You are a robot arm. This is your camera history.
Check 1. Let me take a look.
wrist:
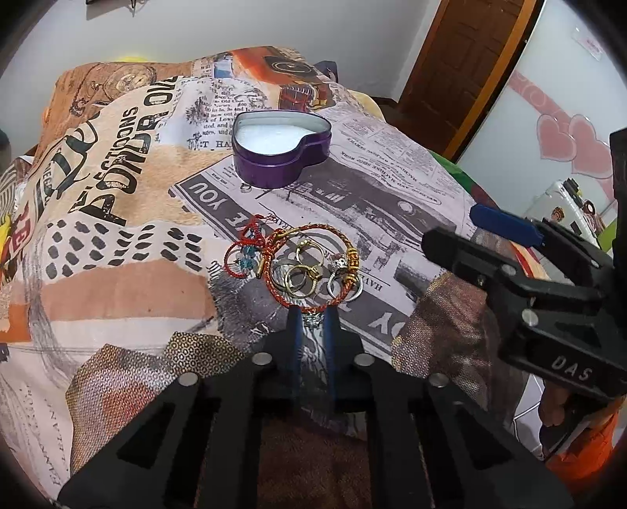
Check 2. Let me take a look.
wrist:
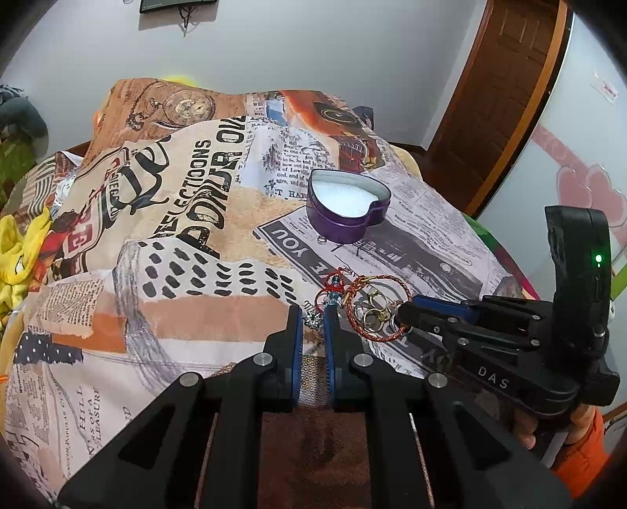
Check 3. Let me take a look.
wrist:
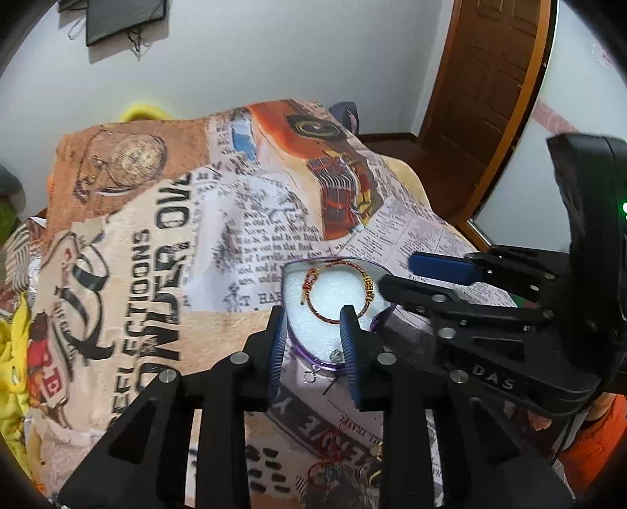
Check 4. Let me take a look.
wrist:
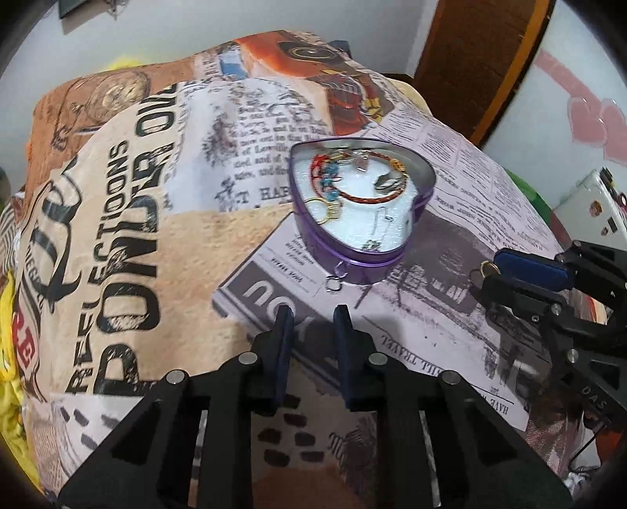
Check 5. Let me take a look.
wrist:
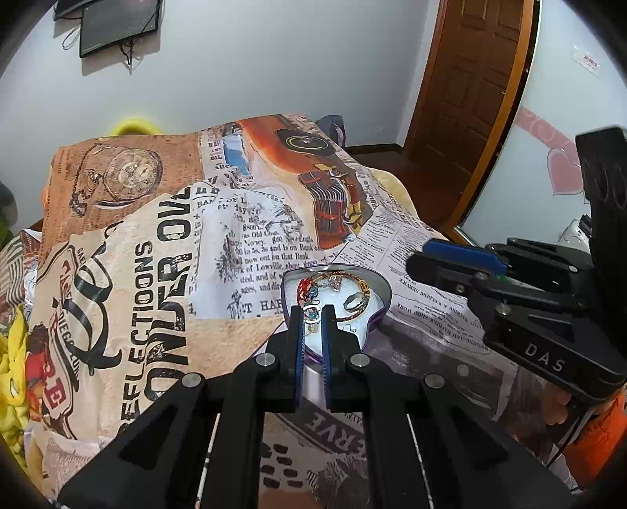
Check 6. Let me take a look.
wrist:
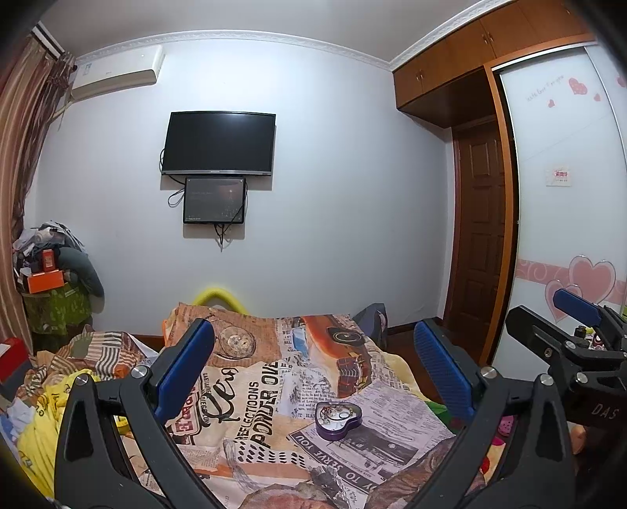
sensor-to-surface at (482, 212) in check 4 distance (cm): 16.4
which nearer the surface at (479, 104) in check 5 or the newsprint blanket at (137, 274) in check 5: newsprint blanket at (137, 274) in check 5
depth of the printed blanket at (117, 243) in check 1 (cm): 11.9
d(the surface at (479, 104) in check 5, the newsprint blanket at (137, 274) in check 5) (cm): 196.3
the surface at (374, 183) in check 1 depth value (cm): 21.5
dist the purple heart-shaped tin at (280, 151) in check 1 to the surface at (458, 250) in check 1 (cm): 15.7
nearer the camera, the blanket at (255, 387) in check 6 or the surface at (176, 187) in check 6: blanket at (255, 387) in check 6
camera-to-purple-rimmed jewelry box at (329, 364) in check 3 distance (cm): 15.5
